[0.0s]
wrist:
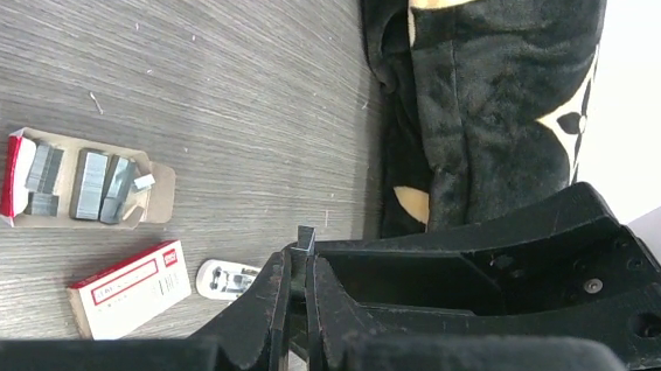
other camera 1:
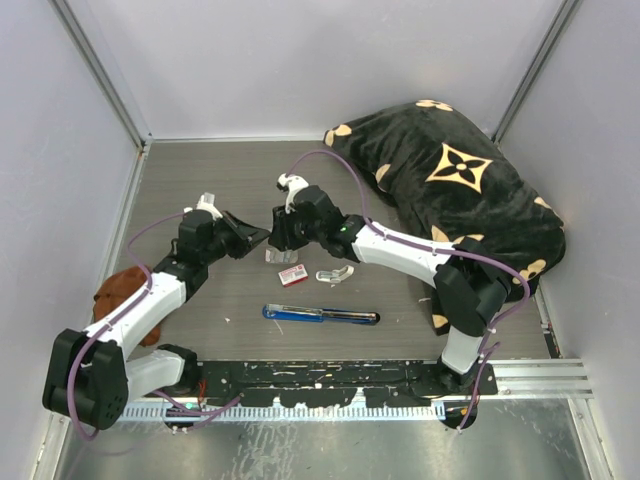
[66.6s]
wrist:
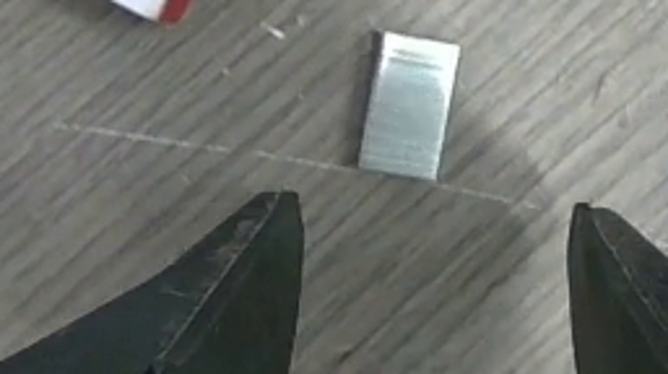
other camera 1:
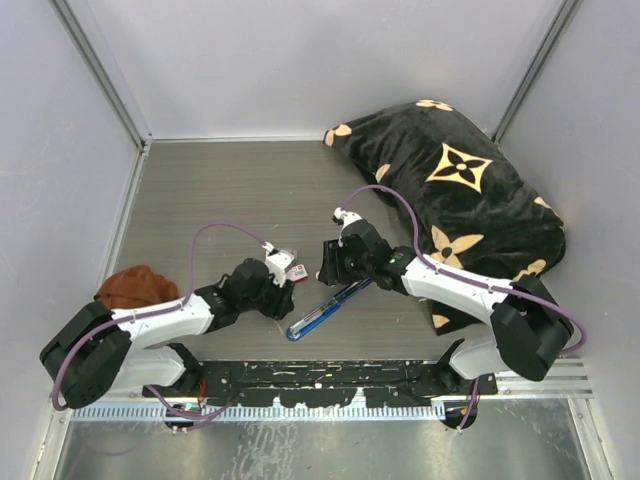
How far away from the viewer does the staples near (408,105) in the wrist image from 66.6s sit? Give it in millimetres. 161
